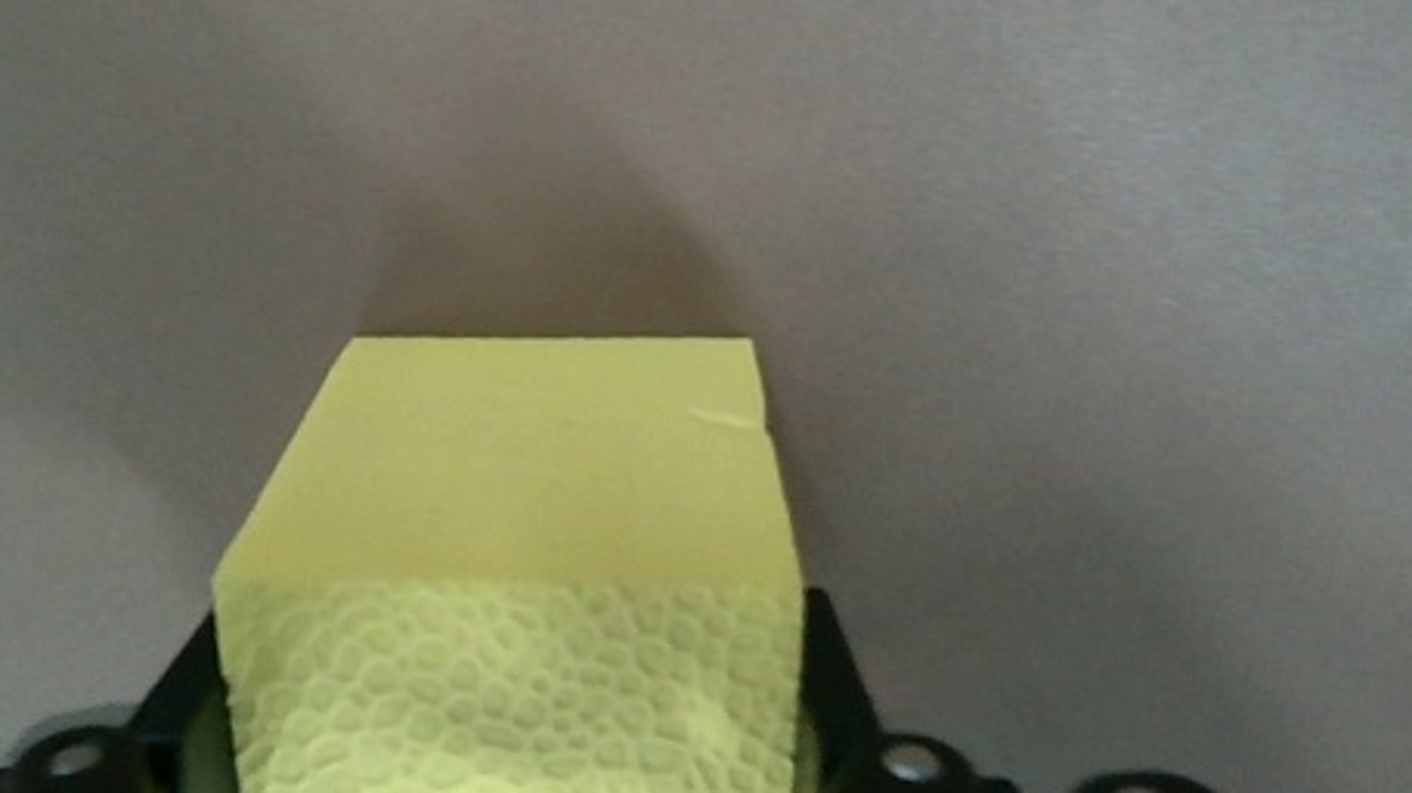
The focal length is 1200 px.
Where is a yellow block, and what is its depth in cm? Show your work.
Location: (506, 590)
Edges: (221, 648), (797, 648)
Size in pixels = 797 − 221 = 576 px
Real size ≈ 6.1 cm
Depth = focal length × real size ÷ size in pixels = 1200 × 6.1 ÷ 576 = 12.7 cm
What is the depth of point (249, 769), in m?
0.13
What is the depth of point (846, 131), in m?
0.17
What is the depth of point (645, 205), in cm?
17.3
